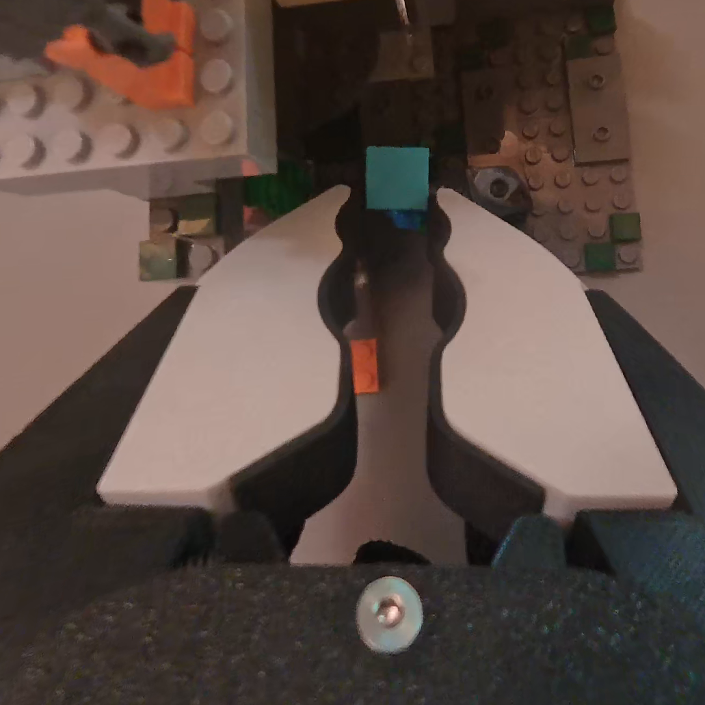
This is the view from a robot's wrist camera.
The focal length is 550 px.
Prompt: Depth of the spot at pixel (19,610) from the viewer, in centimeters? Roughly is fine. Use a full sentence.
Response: Relative to the camera, the spot at pixel (19,610) sits at a depth of 6 centimeters.

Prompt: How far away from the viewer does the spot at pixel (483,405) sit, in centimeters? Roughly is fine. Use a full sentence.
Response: In camera coordinates, the spot at pixel (483,405) has a depth of 8 centimeters.

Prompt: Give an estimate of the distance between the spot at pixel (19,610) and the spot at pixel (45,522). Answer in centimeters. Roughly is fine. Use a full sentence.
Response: The straight-line distance between the spot at pixel (19,610) and the spot at pixel (45,522) is 1 centimeter.

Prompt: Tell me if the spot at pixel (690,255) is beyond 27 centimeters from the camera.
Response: No.

